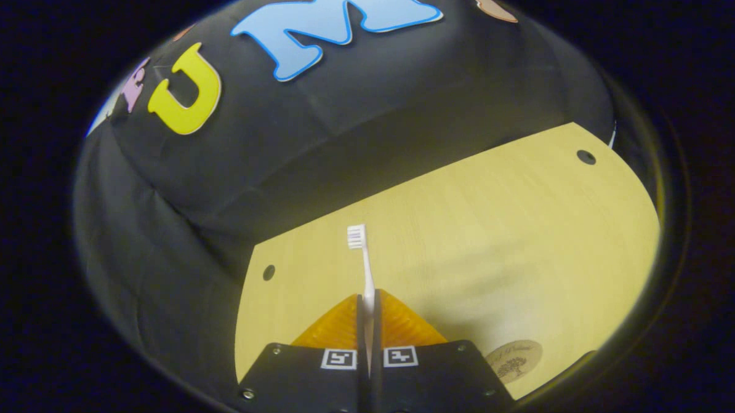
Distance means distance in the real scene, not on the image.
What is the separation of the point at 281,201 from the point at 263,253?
0.707 feet

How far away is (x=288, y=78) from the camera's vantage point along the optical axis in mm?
292

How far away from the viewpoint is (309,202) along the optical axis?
0.54 metres

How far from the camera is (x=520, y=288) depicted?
0.20 m

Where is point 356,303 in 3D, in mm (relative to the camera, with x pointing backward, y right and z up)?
(-127, -8, -78)

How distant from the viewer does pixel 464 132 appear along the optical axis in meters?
0.37

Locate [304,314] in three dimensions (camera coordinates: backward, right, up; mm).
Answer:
(-342, -132, -254)

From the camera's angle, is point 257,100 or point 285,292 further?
point 285,292

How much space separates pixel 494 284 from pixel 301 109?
0.49m

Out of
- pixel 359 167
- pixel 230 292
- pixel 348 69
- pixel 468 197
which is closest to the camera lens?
pixel 348 69

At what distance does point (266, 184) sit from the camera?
0.50m

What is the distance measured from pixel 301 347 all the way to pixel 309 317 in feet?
1.09

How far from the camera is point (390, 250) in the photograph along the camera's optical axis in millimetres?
362

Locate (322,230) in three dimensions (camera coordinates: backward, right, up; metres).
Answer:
(-0.502, -0.115, -0.070)

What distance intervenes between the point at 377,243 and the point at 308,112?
33.5 centimetres

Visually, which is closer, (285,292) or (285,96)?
(285,96)

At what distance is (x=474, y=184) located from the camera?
365mm

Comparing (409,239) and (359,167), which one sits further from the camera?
(359,167)

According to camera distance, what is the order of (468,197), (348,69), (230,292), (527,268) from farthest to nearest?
1. (230,292)
2. (468,197)
3. (348,69)
4. (527,268)

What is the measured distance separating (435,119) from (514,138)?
22.3cm

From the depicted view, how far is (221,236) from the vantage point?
0.73 metres

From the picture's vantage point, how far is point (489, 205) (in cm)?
32.0

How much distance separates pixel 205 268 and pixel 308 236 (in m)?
0.72
